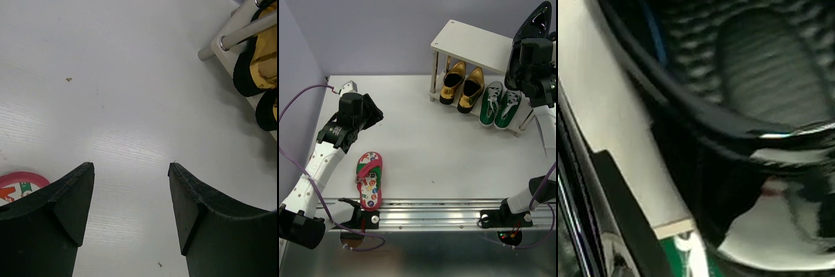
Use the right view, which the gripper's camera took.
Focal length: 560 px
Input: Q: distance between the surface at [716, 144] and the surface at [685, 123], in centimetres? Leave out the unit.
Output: 0.9
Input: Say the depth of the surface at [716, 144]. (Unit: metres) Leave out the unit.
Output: 0.121
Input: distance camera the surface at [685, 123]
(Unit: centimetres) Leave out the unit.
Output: 12.4
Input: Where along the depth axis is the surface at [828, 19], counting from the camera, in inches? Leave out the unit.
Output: 7.4
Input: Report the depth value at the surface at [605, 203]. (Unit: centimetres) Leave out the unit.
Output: 13.7
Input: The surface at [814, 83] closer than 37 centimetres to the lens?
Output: yes
